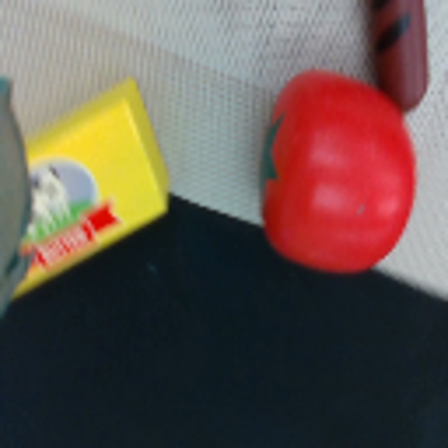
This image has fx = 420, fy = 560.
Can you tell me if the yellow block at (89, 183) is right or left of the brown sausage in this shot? left
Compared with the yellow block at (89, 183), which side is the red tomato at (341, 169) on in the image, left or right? right
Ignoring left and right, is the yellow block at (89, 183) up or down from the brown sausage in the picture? down
